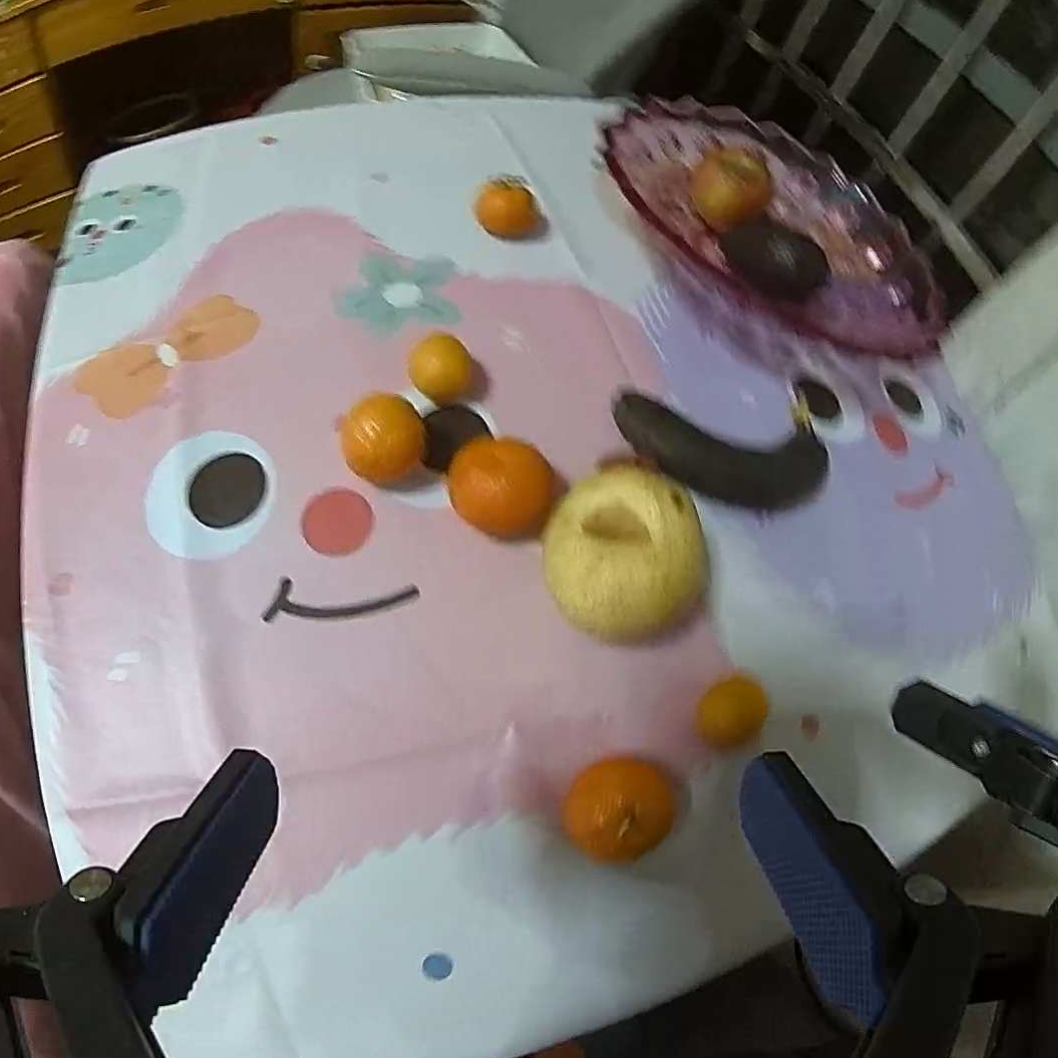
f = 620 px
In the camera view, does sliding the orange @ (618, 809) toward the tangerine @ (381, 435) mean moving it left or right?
left
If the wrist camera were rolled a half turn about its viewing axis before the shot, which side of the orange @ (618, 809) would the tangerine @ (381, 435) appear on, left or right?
right
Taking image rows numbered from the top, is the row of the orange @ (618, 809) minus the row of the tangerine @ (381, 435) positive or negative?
positive
